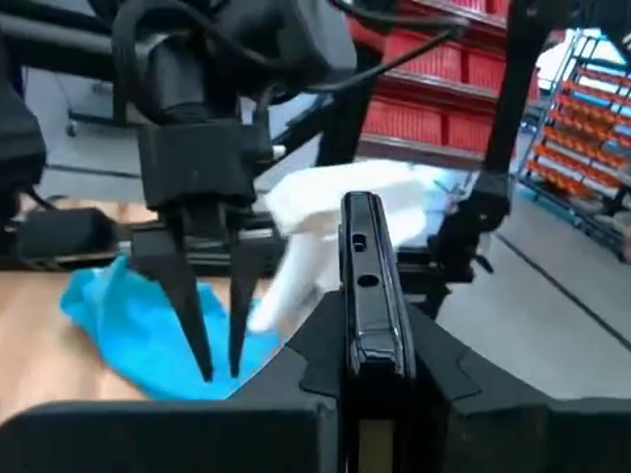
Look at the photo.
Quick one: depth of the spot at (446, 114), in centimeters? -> 243.2
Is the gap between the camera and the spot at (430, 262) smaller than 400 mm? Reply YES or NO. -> NO.
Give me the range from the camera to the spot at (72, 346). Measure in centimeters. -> 41.0
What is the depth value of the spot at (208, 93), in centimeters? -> 25.2
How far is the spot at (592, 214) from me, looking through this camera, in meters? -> 3.236
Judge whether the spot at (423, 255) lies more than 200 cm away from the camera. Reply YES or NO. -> NO.
